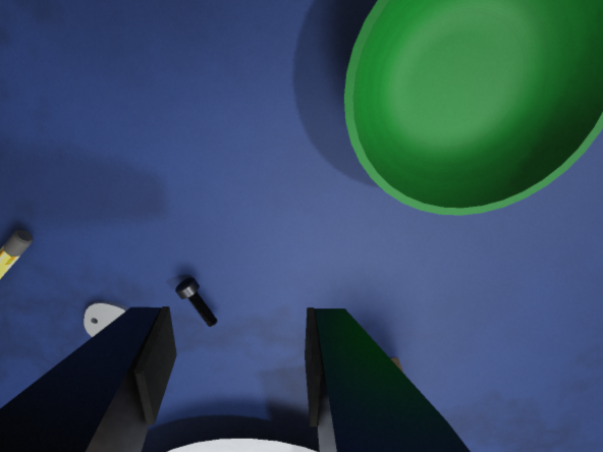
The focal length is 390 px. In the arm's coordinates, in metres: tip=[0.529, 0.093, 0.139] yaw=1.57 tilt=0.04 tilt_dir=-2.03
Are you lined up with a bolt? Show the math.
Bolt: pixel (190, 292)
Going straight down, the gripper lands at: (264, 205)
Error right in the image ≈ -0.036 m
Error up in the image ≈ -0.042 m
Image right, in the arm's axes = (cos(yaw), sin(yaw)) = (cos(1.57), sin(1.57)) = (0.001, 1.000)
Image up, in the arm's axes = (-sin(yaw), cos(yaw)) = (-1.000, 0.001)
Move = error right · image right + error up · image up = -0.036 · (0.001, 1.000) + (-0.042) · (-1.000, 0.001) = (0.042, -0.036) m
Goal = tip + move = (0.529, 0.093) + (0.042, -0.036) = (0.571, 0.057) m
Length of the move = √(0.042² + (-0.036)²) = 0.055 m
Lined up (within 0.02 m)? 0.055 ≥ 0.02, so no
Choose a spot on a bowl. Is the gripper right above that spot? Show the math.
Bowl: pixel (485, 80)
Going straight down, the gripper lands at: (264, 205)
Error right in the image ≈ 0.086 m
Error up in the image ≈ 0.055 m
Image right, in the arm's axes = (cos(yaw), sin(yaw)) = (cos(1.57), sin(1.57)) = (0.001, 1.000)
Image up, in the arm's axes = (-sin(yaw), cos(yaw)) = (-1.000, 0.001)
Move = error right · image right + error up · image up = 0.086 · (0.001, 1.000) + 0.055 · (-1.000, 0.001) = (-0.055, 0.086) m
Goal = tip + move = (0.529, 0.093) + (-0.055, 0.086) = (0.474, 0.179) m
Length of the move = √((-0.055)² + 0.086²) = 0.102 m
Lined up (within 0.02 m)? 0.102 ≥ 0.02, so no
